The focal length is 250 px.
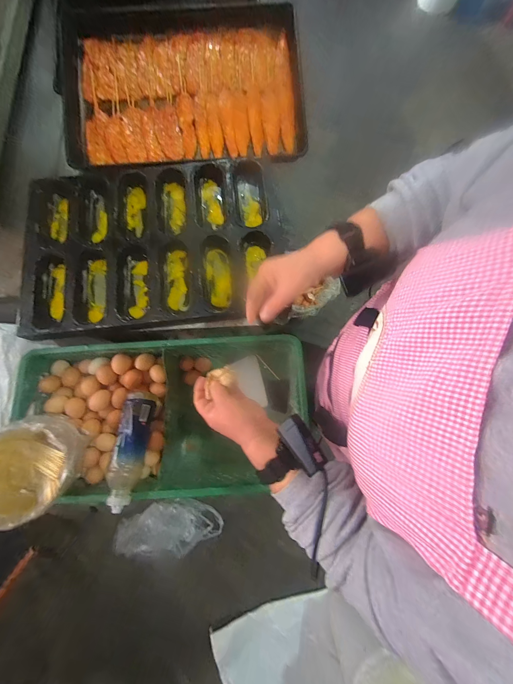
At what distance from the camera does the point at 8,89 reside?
0.82 metres

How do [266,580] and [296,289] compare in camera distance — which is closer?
[296,289]

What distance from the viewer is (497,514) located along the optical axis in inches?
5.76

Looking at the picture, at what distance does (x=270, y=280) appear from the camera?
337 millimetres

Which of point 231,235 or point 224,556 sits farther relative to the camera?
point 224,556

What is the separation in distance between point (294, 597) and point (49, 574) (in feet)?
3.64

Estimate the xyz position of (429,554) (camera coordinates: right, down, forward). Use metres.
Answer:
(0.118, 0.146, 0.170)

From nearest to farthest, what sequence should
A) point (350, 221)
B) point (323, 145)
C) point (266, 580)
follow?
point (350, 221), point (266, 580), point (323, 145)

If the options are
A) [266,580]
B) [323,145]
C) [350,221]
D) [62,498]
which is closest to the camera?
[350,221]

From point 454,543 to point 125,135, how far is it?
958mm

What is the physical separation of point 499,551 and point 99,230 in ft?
2.71

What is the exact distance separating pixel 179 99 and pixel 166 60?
0.380ft

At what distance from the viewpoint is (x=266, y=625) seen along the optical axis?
1030 millimetres

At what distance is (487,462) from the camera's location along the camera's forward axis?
158 millimetres

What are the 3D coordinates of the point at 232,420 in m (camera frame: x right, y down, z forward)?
(-0.034, 0.110, 0.350)

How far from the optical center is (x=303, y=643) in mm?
1016

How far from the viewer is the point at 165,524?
101.3cm

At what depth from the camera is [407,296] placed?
0.24 m

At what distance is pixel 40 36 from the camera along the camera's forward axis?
0.89m

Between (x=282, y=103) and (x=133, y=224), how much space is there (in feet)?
1.70

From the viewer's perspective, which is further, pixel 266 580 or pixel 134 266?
pixel 266 580

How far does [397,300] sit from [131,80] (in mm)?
905

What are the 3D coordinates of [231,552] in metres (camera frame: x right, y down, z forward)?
(-0.117, 0.984, 1.159)
